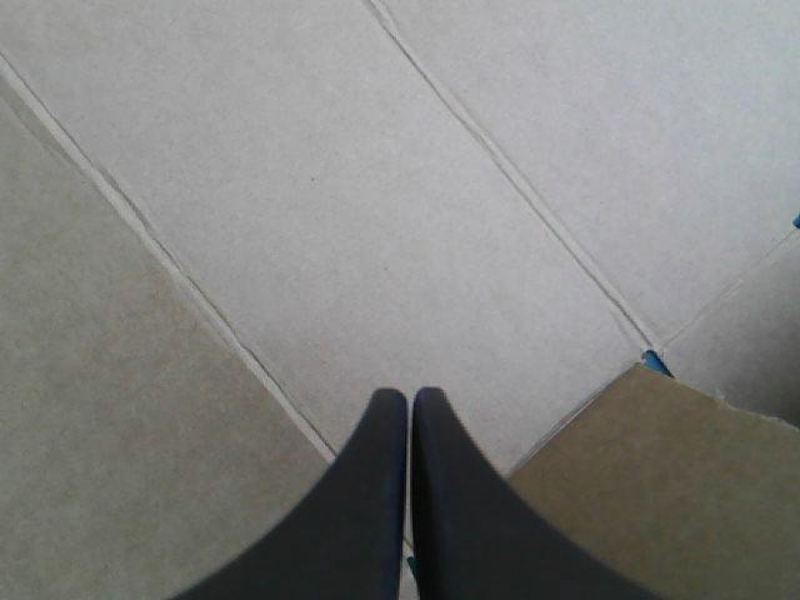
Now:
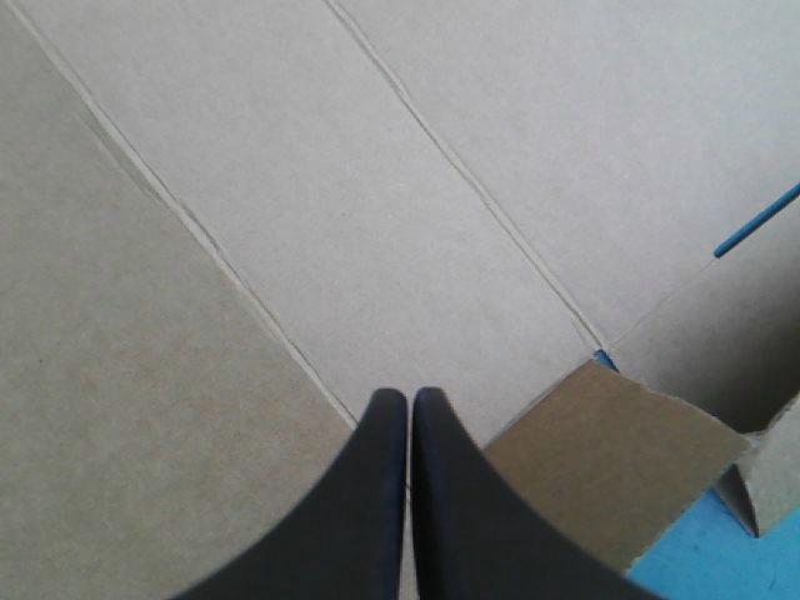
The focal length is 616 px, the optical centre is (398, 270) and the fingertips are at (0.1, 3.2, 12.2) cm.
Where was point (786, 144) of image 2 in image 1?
out of view
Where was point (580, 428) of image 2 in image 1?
[633, 457]
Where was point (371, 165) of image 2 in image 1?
[349, 115]
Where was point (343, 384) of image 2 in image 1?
[315, 401]
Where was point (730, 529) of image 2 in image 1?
out of view
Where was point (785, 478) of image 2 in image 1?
out of view
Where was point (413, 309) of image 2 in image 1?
[405, 301]
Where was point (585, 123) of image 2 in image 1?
[624, 57]
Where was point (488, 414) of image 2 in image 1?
[506, 436]
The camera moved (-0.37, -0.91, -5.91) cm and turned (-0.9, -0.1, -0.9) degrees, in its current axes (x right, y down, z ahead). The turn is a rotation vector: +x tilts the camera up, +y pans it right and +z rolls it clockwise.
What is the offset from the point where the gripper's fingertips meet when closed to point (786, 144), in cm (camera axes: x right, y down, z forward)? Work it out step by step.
Match in image 1: out of view, so can't triangulate
Depth by eye ≈ 26.0 cm
Right of the camera ≈ 16.2 cm
Down from the camera ≈ -5.3 cm
From the fingertips = (right, down, depth) - fingertips = (16.2, -5.3, 26.0) - (0.1, 3.2, 12.2) = (16.1, -8.5, 13.8) cm
If I closed now, would that point be between the fingertips? no
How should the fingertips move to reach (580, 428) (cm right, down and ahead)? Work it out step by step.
Match in image 1: (633, 457)
Lens distortion: small
Corrected for the turn = (633, 457) rotated by (0.9, 0.1, 0.9) degrees = (630, 450)
Disparity in x = 630 - 580 = 50 px
Pixels from centre = 630 - 398 = 232 px
Depth = (focal length · move right - pixels from centre · move ahead) / disparity = (616 · (-0.37) - 232 · (-5.91)) / 50 = (-227.92 - (-1371.12)) / 50 = 1143.2 / 50 = 22.9 cm
Right of the camera = (x - centre x) · depth / focal length = (580 - 398) · 22.9 / 616 = 6.8 cm
Down from the camera = (y - centre y) · depth / focal length = (428 - 270) · 22.9 / 616 = 5.9 cm
From the fingertips = (right, down, depth) - fingertips = (6.8, 5.9, 22.9) - (0.1, 3.2, 12.2) = (6.7, 2.7, 10.7) cm
If I closed now, would that point be between the fingertips? no
